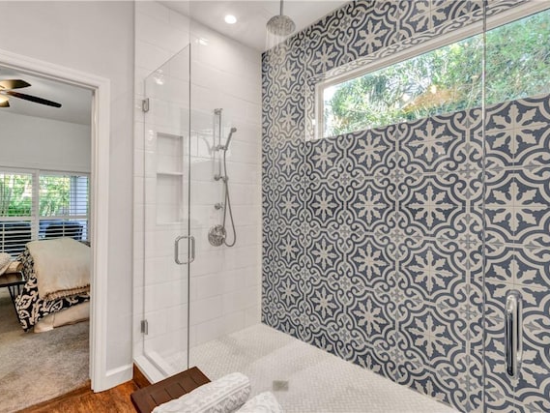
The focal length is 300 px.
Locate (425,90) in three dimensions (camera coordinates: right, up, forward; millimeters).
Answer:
(889, 685, 1760)

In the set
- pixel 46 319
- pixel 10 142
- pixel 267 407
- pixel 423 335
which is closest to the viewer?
pixel 267 407

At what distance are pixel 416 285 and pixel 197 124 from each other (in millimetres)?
1729

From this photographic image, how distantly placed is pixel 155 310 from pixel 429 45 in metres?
2.46

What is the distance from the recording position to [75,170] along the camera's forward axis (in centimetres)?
550

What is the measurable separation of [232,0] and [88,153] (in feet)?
15.7

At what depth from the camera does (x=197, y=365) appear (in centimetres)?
191

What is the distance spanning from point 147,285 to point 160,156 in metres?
0.93

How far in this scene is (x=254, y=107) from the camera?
7.51 feet

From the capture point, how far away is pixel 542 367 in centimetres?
120

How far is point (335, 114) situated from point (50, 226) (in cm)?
564

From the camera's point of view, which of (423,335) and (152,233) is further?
(152,233)

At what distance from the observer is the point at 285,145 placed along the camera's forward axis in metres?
2.27

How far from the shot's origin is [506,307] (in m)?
1.34

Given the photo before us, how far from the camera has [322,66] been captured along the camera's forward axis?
7.13 ft

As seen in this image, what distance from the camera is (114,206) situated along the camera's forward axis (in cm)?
198

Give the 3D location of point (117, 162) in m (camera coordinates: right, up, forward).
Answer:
(-1.07, 0.29, 1.99)

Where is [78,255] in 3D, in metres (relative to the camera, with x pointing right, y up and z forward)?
(-2.26, -0.57, 3.38)

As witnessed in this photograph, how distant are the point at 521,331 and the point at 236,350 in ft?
5.34

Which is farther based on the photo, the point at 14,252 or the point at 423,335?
the point at 14,252

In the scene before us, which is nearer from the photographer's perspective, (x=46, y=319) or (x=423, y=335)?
(x=423, y=335)

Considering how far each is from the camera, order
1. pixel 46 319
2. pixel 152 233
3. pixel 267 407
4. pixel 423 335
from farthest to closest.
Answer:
pixel 46 319, pixel 152 233, pixel 423 335, pixel 267 407

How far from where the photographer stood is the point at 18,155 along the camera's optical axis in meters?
4.87
